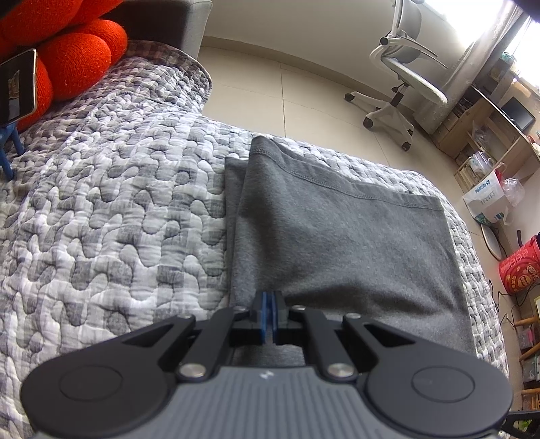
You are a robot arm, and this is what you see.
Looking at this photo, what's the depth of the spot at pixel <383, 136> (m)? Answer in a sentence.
The estimated depth of the spot at pixel <383, 136> from the camera is 1.39 m.
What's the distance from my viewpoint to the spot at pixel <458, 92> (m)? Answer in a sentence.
The distance from the camera to the spot at pixel <458, 92> is 1.34 m.
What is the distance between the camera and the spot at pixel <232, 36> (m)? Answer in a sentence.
The depth of the spot at pixel <232, 36> is 1.43 m.
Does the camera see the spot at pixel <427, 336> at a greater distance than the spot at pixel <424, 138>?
No
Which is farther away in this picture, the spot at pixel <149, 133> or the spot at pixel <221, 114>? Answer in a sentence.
Between the spot at pixel <149, 133> and the spot at pixel <221, 114>, the greater distance from the camera belongs to the spot at pixel <221, 114>.
